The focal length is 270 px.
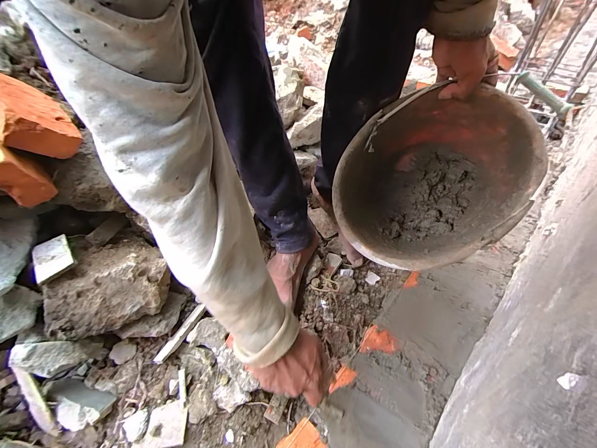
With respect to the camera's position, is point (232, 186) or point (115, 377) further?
point (115, 377)

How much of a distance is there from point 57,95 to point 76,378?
47.0cm

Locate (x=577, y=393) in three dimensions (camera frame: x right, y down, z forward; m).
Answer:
(0.160, 0.097, 0.156)

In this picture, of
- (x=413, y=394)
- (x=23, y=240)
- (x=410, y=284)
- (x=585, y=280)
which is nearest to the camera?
(x=585, y=280)

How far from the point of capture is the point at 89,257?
416mm

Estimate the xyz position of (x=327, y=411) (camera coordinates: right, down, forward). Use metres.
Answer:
(0.042, 0.277, 0.404)

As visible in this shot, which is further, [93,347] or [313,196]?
[313,196]

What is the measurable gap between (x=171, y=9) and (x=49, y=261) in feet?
1.24

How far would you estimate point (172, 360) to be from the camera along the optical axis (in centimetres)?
44.5

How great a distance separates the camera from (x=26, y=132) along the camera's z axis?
1.100 feet

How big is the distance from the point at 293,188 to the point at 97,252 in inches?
13.18

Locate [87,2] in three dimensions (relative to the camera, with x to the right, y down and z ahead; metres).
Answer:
(-0.117, -0.123, 0.151)

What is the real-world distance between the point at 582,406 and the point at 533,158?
333 mm

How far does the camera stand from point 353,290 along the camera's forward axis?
1.881ft

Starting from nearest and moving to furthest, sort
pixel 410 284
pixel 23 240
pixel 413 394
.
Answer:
pixel 23 240, pixel 413 394, pixel 410 284

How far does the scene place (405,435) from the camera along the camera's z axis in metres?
0.41

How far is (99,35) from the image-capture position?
17.0 cm

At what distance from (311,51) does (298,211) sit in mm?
669

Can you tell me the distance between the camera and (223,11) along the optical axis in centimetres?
31.7

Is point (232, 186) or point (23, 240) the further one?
point (23, 240)

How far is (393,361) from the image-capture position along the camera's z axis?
0.49 meters

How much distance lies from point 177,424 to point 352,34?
603mm

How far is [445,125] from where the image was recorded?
0.49 metres
